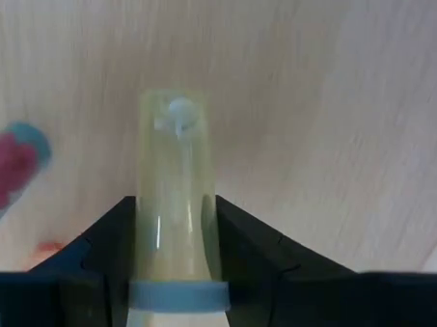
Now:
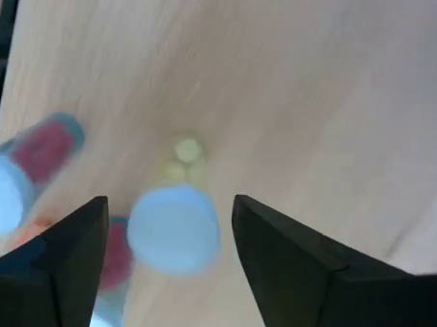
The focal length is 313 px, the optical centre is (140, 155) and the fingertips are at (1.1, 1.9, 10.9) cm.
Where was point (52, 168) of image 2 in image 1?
[12, 189]
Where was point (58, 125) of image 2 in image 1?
[10, 138]
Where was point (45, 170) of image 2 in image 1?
[2, 193]
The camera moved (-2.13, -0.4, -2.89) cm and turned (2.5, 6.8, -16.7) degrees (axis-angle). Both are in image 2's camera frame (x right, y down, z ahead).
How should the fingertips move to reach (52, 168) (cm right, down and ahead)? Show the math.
In image 1: (12, 189)
Lens distortion: small
Without the rotation = (12, 189) rotated by (-2.5, -6.8, 16.7) degrees = (-41, 159)
Shift in x = -41 - 52 = -93 px
Pixels from centre = -41 - 140 = -181 px
Depth = (focal length * move right - pixels from centre * move ahead) / shift = (313 * (-2.13) - (-181) * (-2.89)) / (-93) = (-666.69 - 523.09) / (-93) = -1189.78 / (-93) = 12.8 cm
Right of the camera = (x - centre x) * depth / focal length = (52 - 140) * 12.8 / 313 = -3.6 cm
Down from the camera = (y - centre y) * depth / focal length = (168 - 155) * 12.8 / 313 = 0.5 cm
From the fingertips = (right, down, depth) - fingertips = (-3.6, 0.5, 12.8) - (1.1, 1.9, 10.9) = (-4.7, -1.4, 1.9) cm
Would the fingertips close on that exact spot? no
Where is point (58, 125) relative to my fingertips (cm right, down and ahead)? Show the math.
In image 1: (10, 138)
Lens distortion: small
Without the rotation = (10, 138) rotated by (-2.5, -6.8, 16.7) degrees = (-26, 107)
Shift in x = -26 - 58 = -84 px
Pixels from centre = -26 - 140 = -166 px
Depth = (focal length * move right - pixels from centre * move ahead) / shift = (313 * (-2.13) - (-166) * (-2.89)) / (-84) = (-666.69 - 479.74) / (-84) = -1146.43 / (-84) = 13.6 cm
Right of the camera = (x - centre x) * depth / focal length = (58 - 140) * 13.6 / 313 = -3.6 cm
Down from the camera = (y - centre y) * depth / focal length = (125 - 155) * 13.6 / 313 = -1.3 cm
From the fingertips = (right, down, depth) - fingertips = (-3.6, -1.3, 13.6) - (1.1, 1.9, 10.9) = (-4.7, -3.2, 2.7) cm
Would the fingertips close on that exact spot? no
